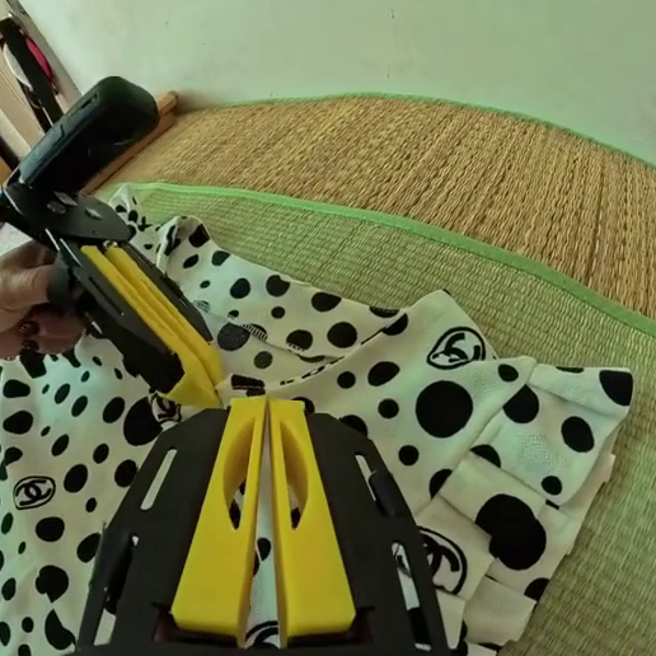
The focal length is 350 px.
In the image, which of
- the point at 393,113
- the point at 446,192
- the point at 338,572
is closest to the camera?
the point at 338,572

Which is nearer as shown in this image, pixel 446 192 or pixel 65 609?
pixel 65 609

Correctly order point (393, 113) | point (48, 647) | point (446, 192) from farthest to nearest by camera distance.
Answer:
point (393, 113) > point (446, 192) > point (48, 647)

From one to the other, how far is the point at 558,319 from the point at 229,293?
0.980 ft

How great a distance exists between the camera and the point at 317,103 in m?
0.645

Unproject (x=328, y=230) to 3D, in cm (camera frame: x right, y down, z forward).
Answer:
(0.3, -10.4, 38.4)

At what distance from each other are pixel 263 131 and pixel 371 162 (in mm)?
270

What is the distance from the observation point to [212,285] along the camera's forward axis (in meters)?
0.363

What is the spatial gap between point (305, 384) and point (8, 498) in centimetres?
35.3

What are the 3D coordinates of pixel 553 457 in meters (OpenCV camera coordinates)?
(0.141, 0.069, 0.188)

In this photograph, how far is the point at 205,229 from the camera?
419mm

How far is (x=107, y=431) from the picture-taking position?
277 millimetres

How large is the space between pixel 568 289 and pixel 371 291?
177 millimetres

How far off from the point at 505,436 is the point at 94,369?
1.251 ft

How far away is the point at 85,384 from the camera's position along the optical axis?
0.317 meters

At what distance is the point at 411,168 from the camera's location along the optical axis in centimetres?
43.4

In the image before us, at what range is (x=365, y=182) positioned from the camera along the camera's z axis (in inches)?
17.07

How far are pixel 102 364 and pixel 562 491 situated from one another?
0.415 meters

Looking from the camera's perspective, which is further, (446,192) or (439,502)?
(446,192)

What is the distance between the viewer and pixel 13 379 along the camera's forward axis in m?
0.332

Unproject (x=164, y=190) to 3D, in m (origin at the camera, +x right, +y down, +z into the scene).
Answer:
(-0.270, -0.252, 0.566)

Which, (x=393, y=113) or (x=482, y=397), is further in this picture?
(x=393, y=113)

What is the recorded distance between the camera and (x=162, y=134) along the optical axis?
805 millimetres
